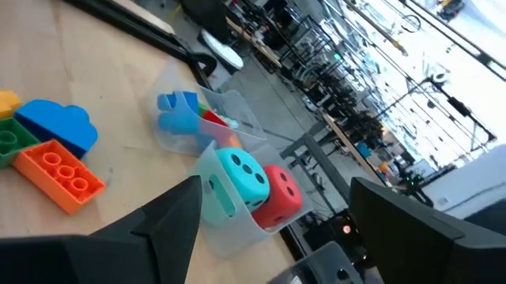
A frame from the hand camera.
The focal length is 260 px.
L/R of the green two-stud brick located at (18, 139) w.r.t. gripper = left
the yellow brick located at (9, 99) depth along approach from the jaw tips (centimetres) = 12.0
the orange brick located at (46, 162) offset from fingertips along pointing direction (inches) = 3.9
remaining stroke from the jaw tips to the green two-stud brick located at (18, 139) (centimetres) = 10.6
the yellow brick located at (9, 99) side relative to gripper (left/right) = left
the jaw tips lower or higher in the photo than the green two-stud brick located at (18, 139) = lower
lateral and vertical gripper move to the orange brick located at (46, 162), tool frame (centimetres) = 18.8 to the left / 3.5 down
